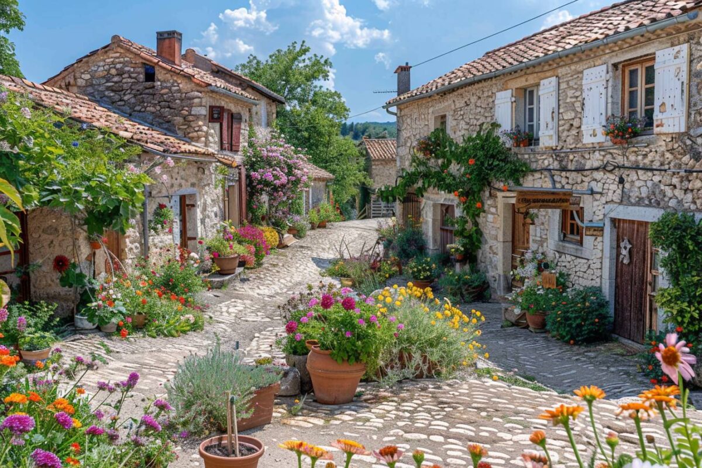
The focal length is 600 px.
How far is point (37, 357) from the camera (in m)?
6.20
